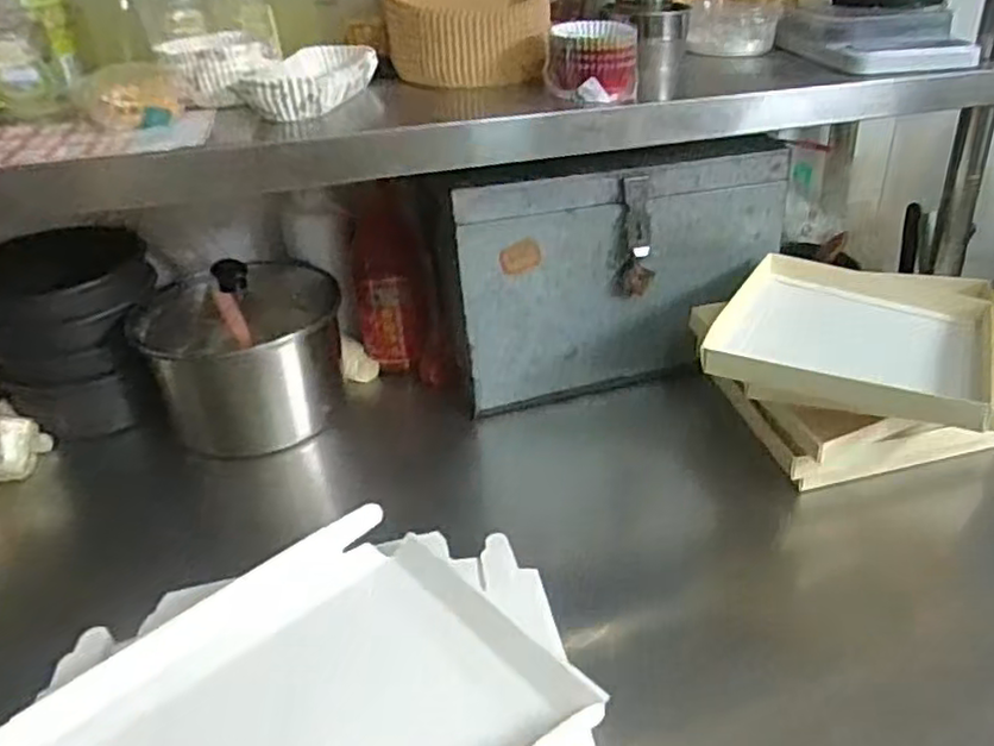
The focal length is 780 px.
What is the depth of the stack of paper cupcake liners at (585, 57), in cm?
67.8
